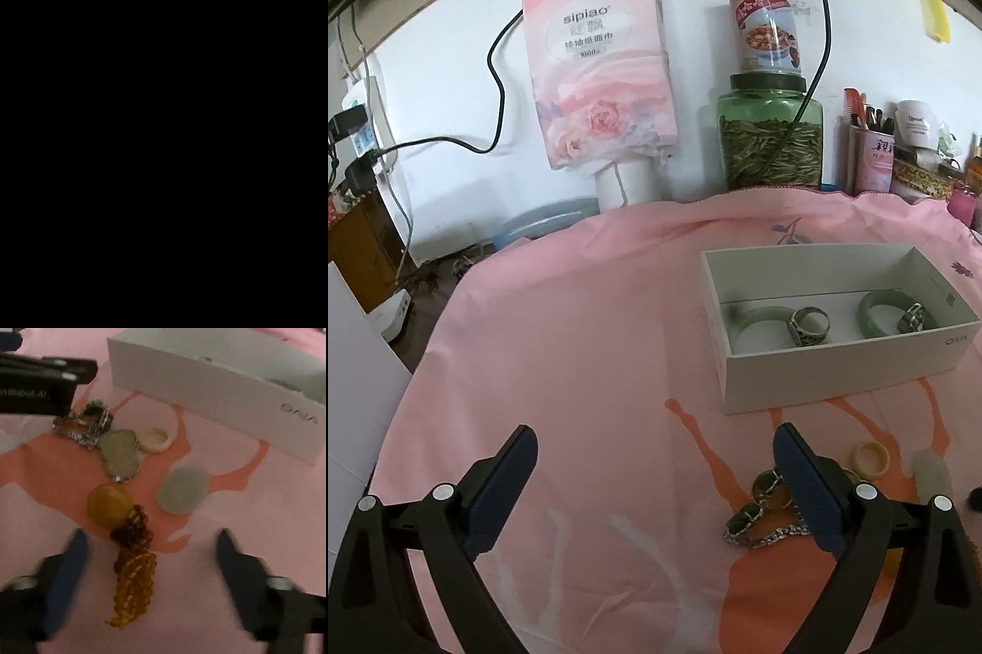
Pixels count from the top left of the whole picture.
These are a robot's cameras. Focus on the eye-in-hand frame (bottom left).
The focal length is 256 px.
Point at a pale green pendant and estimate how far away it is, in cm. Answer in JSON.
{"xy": [120, 454], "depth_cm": 16.6}
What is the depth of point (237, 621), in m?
0.100
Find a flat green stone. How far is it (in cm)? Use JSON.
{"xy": [182, 490], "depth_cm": 14.5}
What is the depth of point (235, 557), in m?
0.092
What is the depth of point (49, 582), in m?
0.074
